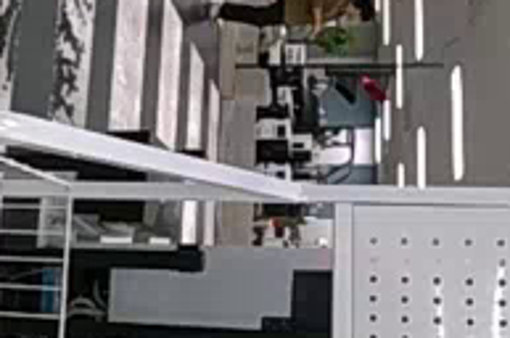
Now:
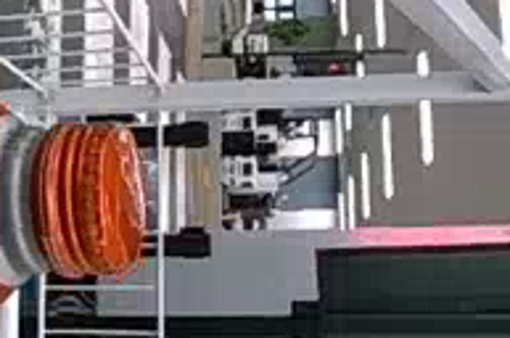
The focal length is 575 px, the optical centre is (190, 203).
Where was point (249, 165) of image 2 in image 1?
[283, 173]
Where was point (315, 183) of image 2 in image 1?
hidden
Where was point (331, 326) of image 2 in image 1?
out of view
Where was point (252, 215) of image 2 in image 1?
[284, 222]
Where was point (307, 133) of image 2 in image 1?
[344, 141]
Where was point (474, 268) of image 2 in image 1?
hidden
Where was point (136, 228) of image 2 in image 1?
out of view
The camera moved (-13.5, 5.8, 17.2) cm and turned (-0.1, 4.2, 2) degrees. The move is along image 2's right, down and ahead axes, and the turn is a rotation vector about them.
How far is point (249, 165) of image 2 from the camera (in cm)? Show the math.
In image 1: (283, 173)
Lens distortion: small
Corrected for the turn = (283, 173) rotated by (0.1, -4.2, -2) degrees = (239, 170)
Parallax in x = 239 - 249 = -10 px
Pixels from centre = 239 - 190 = 49 px
Depth = (focal length * move right - pixels from centre * move ahead) / parallax = (575 * (-13.5) - 49 * 17.2) / (-10) = (-7762.5 - 842.8) / (-10) = -8605.3 / (-10) = 860.5 cm
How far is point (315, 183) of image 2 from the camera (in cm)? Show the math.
In image 1: hidden, so can't triangulate
Estimated depth ≈ 868.3 cm
